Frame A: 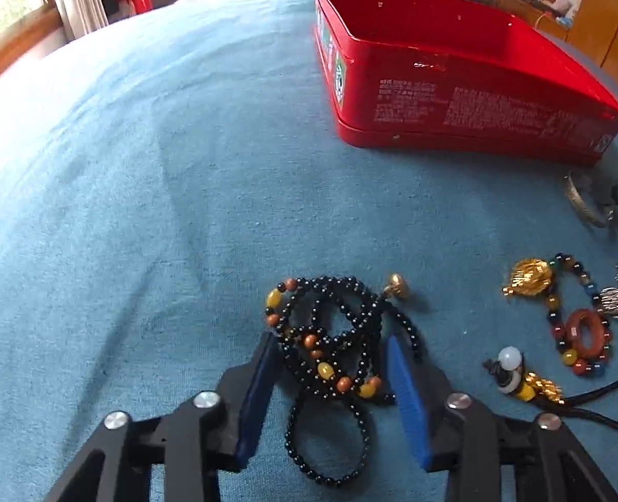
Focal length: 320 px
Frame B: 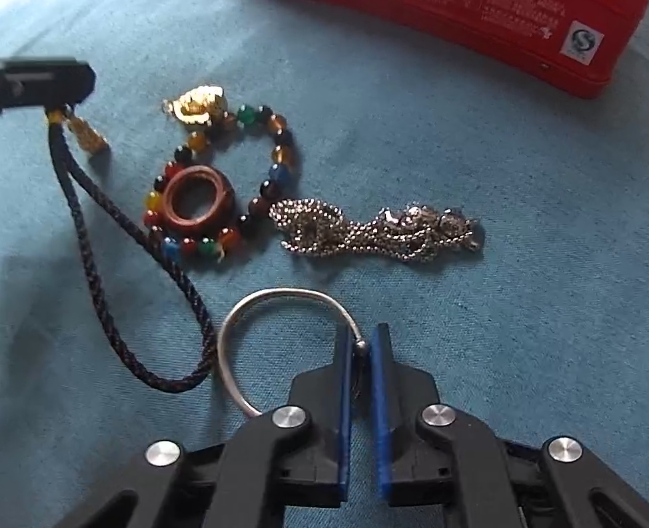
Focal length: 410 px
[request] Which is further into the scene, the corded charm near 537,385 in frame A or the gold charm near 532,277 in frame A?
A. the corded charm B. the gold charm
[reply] B
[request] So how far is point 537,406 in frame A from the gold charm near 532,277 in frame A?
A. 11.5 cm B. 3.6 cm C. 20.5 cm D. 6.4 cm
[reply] D
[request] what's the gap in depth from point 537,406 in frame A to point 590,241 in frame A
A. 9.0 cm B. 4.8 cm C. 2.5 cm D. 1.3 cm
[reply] B
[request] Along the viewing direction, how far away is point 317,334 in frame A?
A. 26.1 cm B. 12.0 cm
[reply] B
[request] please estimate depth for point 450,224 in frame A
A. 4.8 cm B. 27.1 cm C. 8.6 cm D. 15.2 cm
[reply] D
